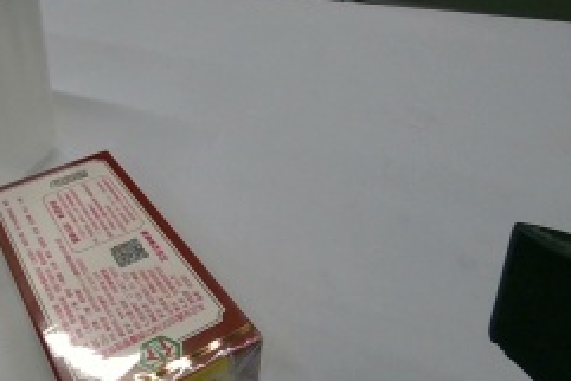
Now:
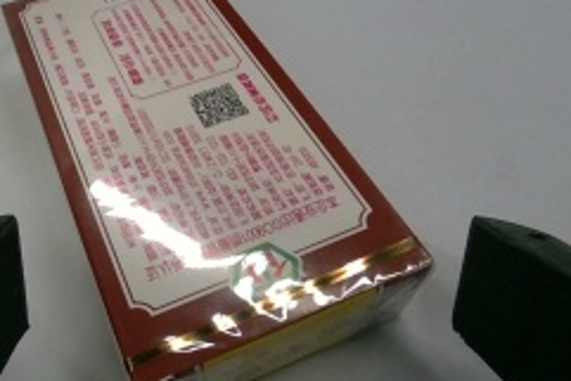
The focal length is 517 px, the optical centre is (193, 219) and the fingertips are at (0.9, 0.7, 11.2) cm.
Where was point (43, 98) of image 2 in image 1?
[11, 255]
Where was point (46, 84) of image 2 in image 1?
[13, 246]
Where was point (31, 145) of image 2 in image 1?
[2, 288]
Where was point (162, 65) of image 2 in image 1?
[91, 228]
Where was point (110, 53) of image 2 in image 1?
[56, 222]
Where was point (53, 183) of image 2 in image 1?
[20, 312]
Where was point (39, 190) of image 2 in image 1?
[8, 319]
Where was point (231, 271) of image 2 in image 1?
[138, 354]
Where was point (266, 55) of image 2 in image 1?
[160, 218]
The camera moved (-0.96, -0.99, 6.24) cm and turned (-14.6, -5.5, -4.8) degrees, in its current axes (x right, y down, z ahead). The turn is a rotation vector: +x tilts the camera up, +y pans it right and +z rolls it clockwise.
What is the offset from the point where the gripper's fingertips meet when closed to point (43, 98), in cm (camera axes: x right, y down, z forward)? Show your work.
Same point in image 1: (11, 255)
Lens distortion: small
With the camera's turn undone = (11, 255) rotated by (14.6, 5.5, 4.8) degrees = (66, 110)
Disparity in x = 66 - 43 = 23 px
Pixels from centre = 66 - 193 = -127 px
Depth = (focal length · move right - pixels from centre · move ahead) / disparity = (517 · (-0.96) - (-127) · 6.24) / 23 = (-496.32 - (-792.48)) / 23 = 296.16 / 23 = 12.9 cm
Right of the camera = (x - centre x) · depth / focal length = (43 - 193) · 12.9 / 517 = -3.7 cm
Down from the camera = (y - centre y) · depth / focal length = (98 - 219) · 12.9 / 517 = -3.0 cm
From the fingertips = (right, down, depth) - fingertips = (-3.7, -3.0, 12.9) - (0.9, 0.7, 11.2) = (-4.6, -3.7, 1.7) cm
Would closing now pinch that exact spot? no
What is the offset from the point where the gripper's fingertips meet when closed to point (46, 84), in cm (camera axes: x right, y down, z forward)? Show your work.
Same point in image 1: (13, 246)
Lens distortion: small
With the camera's turn undone = (13, 246) rotated by (14.6, 5.5, 4.8) degrees = (68, 101)
Disparity in x = 68 - 46 = 22 px
Pixels from centre = 68 - 193 = -125 px
Depth = (focal length · move right - pixels from centre · move ahead) / disparity = (517 · (-0.96) - (-125) · 6.24) / 22 = (-496.32 - (-780)) / 22 = 283.68 / 22 = 12.9 cm
Right of the camera = (x - centre x) · depth / focal length = (46 - 193) · 12.9 / 517 = -3.7 cm
Down from the camera = (y - centre y) · depth / focal length = (84 - 219) · 12.9 / 517 = -3.4 cm
From the fingertips = (right, down, depth) - fingertips = (-3.7, -3.4, 12.9) - (0.9, 0.7, 11.2) = (-4.6, -4.1, 1.7) cm
Would closing now pinch that exact spot? no
